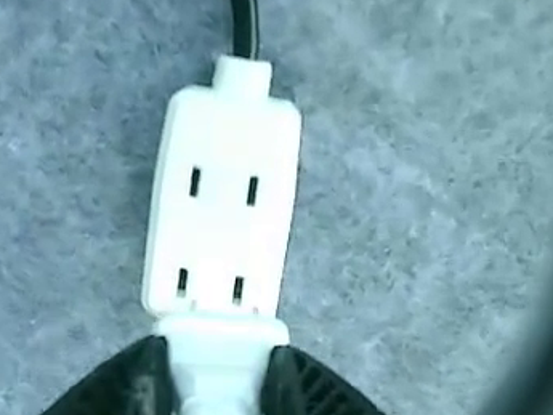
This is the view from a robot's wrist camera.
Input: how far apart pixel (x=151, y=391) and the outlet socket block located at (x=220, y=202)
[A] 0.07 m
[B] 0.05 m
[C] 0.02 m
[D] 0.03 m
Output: B
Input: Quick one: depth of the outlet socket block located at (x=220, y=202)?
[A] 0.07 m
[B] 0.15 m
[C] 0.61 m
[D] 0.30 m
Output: B
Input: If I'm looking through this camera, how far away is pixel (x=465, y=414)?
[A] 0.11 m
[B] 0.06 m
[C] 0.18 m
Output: C
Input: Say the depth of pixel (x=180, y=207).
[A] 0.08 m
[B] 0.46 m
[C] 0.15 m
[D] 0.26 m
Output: C
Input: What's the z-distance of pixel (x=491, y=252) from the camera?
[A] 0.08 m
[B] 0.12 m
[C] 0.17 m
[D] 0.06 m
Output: C
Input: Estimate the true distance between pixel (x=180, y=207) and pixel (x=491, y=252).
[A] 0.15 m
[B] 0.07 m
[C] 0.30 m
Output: B
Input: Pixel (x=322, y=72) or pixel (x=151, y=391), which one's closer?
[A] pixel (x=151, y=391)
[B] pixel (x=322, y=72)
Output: A
